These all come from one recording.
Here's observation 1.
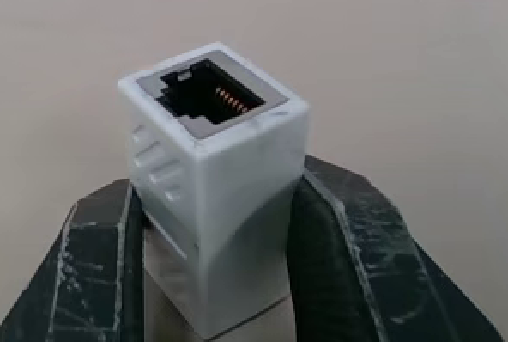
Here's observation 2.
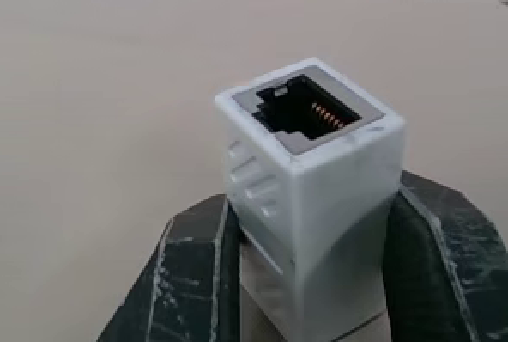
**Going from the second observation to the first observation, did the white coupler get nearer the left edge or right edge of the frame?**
Left edge

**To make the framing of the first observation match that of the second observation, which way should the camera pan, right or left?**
Left

